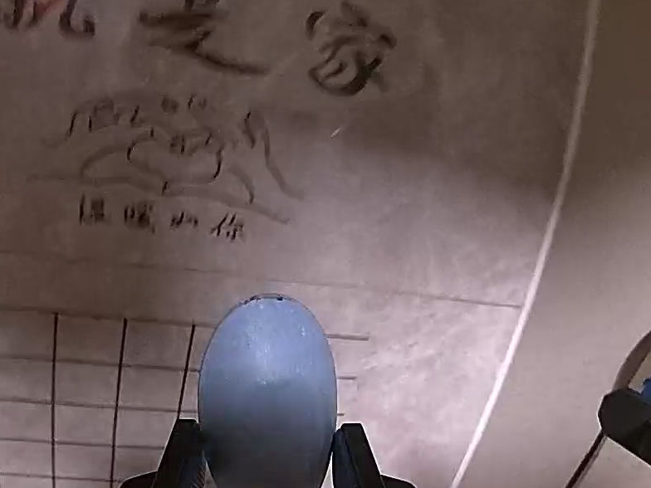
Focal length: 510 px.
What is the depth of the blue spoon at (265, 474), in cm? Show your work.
Actual size ≈ 2.7 cm
Edges: (212, 474), (325, 474)
Apparent size = 325 - 212 = 113 px
Depth = focal length × actual size / apparent size = 510 × 2.7 / 113 = 12.2 cm
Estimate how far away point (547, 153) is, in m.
0.335
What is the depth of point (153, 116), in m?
0.251
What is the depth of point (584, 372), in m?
0.322
